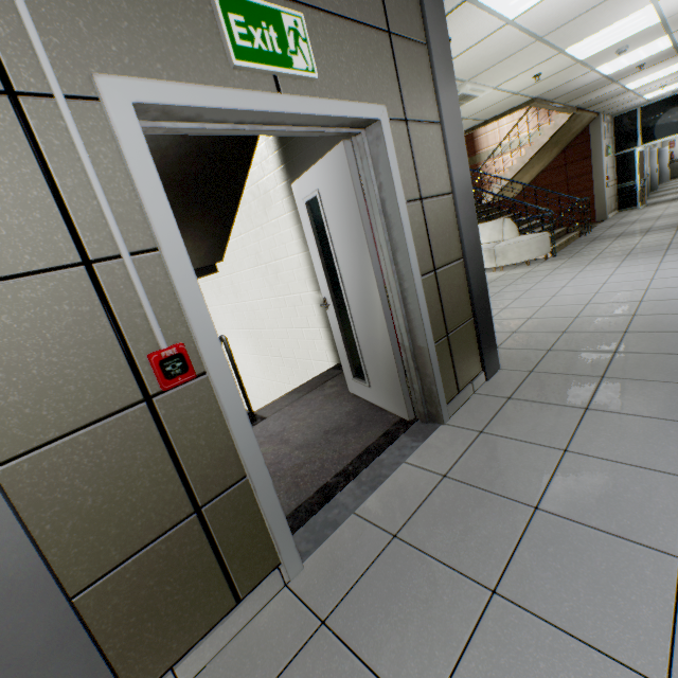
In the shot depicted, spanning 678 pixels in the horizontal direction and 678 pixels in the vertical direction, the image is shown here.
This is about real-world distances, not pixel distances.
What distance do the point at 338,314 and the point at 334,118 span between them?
1.66 metres

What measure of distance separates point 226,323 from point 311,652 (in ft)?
19.6

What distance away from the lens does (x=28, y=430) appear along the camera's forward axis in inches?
40.3

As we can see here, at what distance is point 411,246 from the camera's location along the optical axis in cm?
224

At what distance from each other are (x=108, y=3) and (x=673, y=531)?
9.49 feet

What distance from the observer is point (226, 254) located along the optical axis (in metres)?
5.67

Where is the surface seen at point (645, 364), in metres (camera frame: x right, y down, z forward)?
(2.35, 0.20, 2.59)

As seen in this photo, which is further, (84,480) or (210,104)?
(210,104)

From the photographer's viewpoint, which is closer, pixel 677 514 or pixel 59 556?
pixel 59 556

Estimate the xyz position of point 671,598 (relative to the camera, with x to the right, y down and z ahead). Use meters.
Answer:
(1.16, 0.90, 1.18)

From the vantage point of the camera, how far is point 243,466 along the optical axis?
149cm

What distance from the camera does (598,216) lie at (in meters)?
11.6

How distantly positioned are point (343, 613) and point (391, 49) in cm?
306

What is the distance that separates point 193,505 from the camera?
1350 mm

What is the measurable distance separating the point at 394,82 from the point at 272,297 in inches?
134

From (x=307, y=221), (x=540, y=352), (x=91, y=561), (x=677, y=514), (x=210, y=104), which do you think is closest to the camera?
(x=91, y=561)

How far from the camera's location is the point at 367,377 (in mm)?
3059

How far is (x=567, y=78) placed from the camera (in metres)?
6.33

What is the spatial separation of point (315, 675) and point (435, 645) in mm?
456

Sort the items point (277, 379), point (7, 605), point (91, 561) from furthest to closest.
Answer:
1. point (277, 379)
2. point (91, 561)
3. point (7, 605)

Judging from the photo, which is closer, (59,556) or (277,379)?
(59,556)

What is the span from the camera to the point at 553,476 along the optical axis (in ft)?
5.97

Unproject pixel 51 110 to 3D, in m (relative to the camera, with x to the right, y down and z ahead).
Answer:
(-0.89, -0.71, 1.05)
